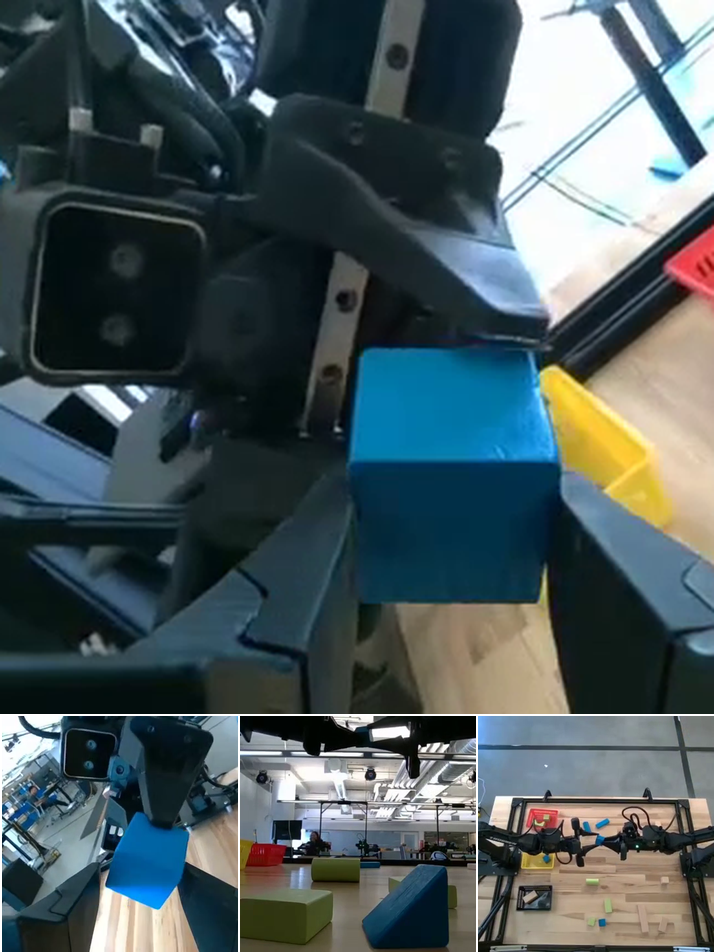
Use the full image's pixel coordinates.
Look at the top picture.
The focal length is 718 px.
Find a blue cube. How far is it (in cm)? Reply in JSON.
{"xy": [455, 465], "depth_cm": 9.9}
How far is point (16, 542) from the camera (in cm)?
57.3
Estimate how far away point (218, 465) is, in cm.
17.9
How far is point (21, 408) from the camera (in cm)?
328.5
